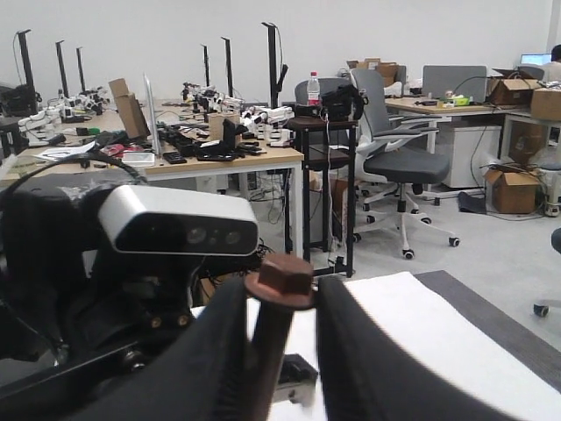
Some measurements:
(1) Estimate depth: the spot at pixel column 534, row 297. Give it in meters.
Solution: 2.12 m
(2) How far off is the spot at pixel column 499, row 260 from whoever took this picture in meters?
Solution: 2.50 m
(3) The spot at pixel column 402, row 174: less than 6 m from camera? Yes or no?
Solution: yes
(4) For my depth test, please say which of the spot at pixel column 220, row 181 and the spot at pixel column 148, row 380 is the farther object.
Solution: the spot at pixel column 220, row 181
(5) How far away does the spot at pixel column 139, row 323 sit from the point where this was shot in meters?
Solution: 0.19 m
